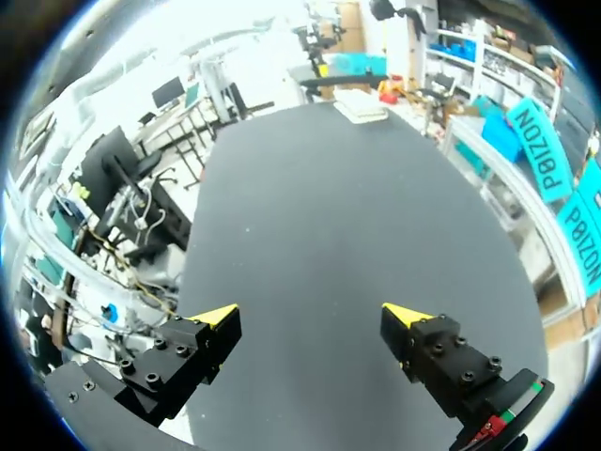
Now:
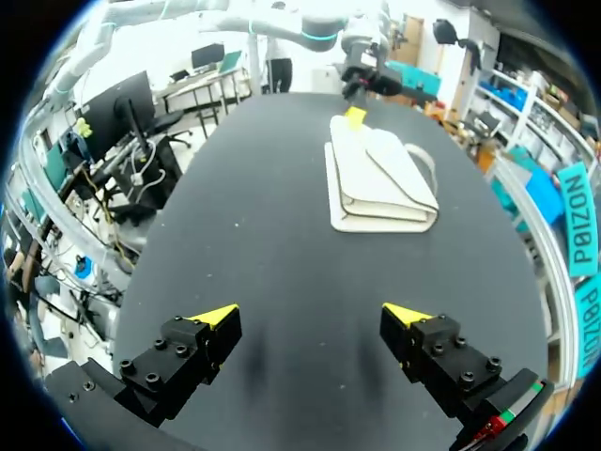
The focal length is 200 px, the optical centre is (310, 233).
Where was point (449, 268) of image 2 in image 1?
[396, 218]
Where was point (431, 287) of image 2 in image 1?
[382, 233]
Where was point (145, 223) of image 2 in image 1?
[159, 259]
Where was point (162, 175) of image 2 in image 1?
[163, 214]
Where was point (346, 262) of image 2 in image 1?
[320, 231]
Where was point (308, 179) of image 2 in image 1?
[286, 187]
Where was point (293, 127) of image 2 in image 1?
[266, 149]
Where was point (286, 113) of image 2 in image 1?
[258, 137]
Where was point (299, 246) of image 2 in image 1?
[289, 230]
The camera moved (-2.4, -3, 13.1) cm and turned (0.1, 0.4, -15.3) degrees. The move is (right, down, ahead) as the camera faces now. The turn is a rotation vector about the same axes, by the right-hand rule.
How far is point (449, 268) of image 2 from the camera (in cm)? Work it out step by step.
In image 1: (396, 218)
Lens distortion: too large to triangulate
Estimated depth ≈ 21.2 cm
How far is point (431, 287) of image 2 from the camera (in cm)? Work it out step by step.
In image 1: (382, 233)
Lens distortion: too large to triangulate
Estimated depth ≈ 19.8 cm
